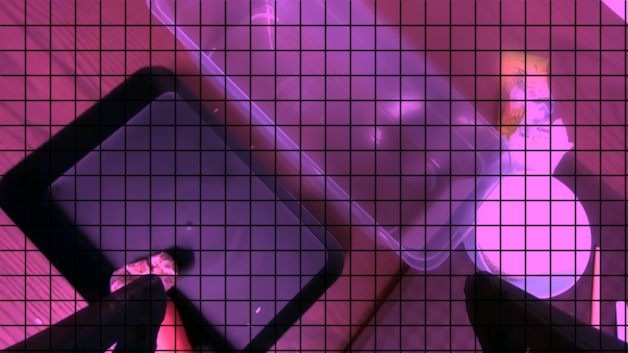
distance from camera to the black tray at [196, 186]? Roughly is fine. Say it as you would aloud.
three hundred nineteen millimetres
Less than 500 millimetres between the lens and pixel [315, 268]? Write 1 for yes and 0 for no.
1
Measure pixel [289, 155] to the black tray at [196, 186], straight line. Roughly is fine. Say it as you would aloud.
ninety-nine millimetres
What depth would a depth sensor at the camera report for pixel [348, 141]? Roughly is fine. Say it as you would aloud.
three hundred forty-four millimetres
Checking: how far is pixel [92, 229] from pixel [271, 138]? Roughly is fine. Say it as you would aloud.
one hundred ninety-three millimetres
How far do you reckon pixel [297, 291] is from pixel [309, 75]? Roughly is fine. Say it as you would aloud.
two hundred twenty-nine millimetres
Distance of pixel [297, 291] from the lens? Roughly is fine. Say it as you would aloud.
three hundred twelve millimetres
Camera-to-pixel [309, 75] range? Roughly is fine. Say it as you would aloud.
three hundred fifty-two millimetres
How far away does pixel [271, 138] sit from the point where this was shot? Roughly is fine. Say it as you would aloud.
three hundred thirty-three millimetres
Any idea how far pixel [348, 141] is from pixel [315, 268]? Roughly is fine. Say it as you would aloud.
one hundred thirty-six millimetres
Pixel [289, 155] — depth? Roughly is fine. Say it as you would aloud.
three hundred thirty-one millimetres
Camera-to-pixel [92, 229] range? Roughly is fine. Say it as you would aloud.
three hundred three millimetres
